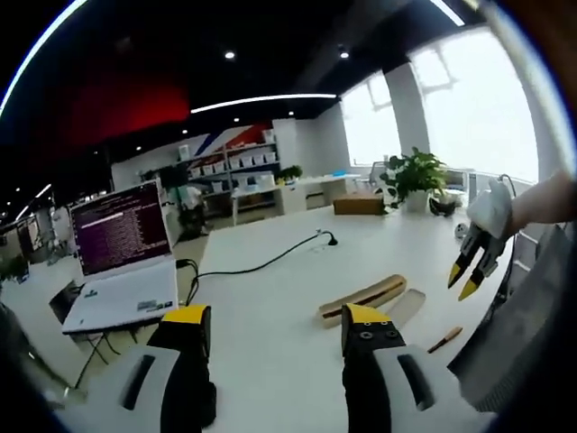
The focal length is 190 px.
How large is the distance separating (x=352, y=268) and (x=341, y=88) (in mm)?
4866

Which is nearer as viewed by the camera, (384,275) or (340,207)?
(384,275)

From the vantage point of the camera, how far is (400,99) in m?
2.31

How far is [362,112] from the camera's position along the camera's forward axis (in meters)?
3.56

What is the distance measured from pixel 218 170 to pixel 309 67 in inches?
154.22

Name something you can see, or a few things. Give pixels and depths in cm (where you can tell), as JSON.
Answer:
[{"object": "potted plant", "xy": [413, 174], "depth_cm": 88.3}, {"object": "black cable", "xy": [261, 266]}, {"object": "case", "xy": [365, 296], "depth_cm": 39.2}, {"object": "open laptop", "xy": [122, 262], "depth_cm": 41.2}]

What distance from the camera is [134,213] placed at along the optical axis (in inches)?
17.50

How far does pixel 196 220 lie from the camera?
4.21 meters

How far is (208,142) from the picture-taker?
219.61 inches

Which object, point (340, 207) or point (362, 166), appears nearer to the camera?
point (340, 207)

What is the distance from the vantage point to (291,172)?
3623 mm

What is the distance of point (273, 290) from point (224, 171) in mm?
5540

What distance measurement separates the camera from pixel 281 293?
49.2 centimetres

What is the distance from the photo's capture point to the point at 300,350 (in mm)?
301

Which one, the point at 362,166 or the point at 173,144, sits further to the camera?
the point at 173,144

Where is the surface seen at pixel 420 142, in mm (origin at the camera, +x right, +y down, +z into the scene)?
(2169, -1214, 2260)

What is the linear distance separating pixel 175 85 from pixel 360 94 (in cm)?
398.7

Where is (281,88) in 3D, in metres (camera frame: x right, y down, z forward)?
(-0.037, -3.124, 3.790)
